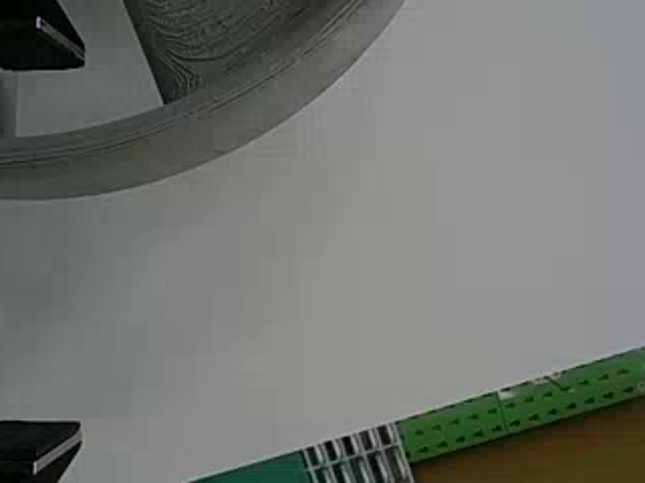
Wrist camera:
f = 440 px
Question: How far from the camera would you say the wheel @ 125,159 is?
Answer: Roughly 11.6 centimeters from the viewpoint.

Question: What's the range from the camera to the surface at 136,218?
Answer: The camera is 22.1 centimeters from the surface at 136,218.

